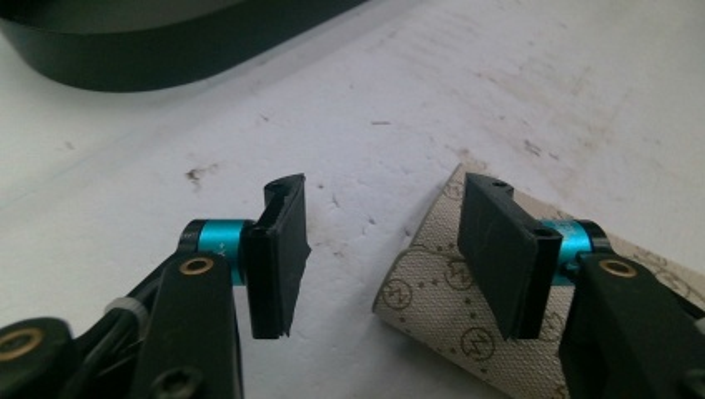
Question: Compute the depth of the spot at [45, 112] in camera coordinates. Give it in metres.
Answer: 0.163

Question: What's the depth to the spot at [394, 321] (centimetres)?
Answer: 10.8

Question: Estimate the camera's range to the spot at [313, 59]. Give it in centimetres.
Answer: 19.2

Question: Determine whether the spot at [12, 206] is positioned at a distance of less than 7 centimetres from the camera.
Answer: No

